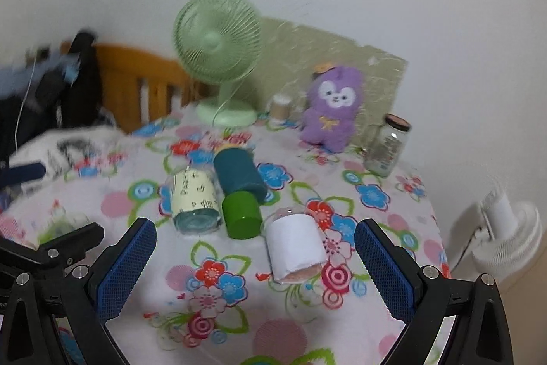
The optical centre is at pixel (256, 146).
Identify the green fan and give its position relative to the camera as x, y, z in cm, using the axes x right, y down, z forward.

(-8.0, -25.8, 45.0)

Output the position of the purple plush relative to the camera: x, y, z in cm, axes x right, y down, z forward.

(19.7, -13.8, 55.2)

